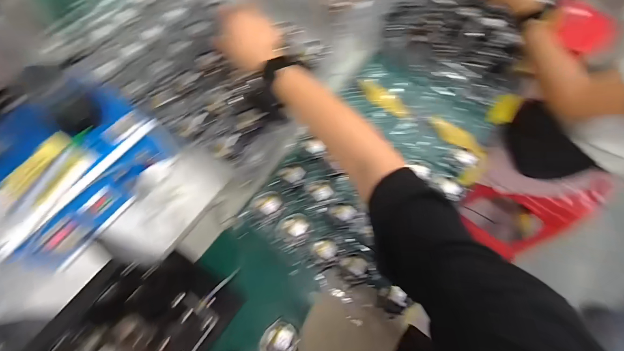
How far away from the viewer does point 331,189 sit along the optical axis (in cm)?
50.4

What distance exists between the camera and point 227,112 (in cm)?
48.1

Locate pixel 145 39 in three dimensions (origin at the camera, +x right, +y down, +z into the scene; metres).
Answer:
(-0.308, -0.251, 0.550)

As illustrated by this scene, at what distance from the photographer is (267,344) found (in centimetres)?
39.2

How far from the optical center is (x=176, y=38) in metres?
0.563

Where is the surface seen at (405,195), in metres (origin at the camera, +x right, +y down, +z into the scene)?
(0.090, 0.019, 0.286)

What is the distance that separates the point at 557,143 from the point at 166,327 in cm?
86.8

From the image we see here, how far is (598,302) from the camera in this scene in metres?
1.037

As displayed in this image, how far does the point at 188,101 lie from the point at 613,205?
1685 millimetres

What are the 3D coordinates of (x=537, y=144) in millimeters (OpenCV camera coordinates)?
(572, -80, 756)

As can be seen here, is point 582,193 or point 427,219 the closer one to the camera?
point 427,219

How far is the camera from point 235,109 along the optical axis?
19.02 inches

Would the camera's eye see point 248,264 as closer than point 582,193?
Yes

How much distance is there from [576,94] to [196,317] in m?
0.752

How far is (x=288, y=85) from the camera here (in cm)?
38.8

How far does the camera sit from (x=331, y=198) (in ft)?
1.637

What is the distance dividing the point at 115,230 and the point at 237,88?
0.284 m

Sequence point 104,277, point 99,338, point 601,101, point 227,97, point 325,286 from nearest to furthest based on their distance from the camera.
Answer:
point 99,338 → point 104,277 → point 325,286 → point 227,97 → point 601,101

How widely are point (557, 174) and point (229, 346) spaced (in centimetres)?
88.3

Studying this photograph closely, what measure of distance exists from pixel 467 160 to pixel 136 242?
1.812 ft

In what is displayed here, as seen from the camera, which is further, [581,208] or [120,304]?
[581,208]

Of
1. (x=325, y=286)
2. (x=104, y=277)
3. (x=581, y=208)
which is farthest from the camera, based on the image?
(x=581, y=208)

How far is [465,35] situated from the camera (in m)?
0.605
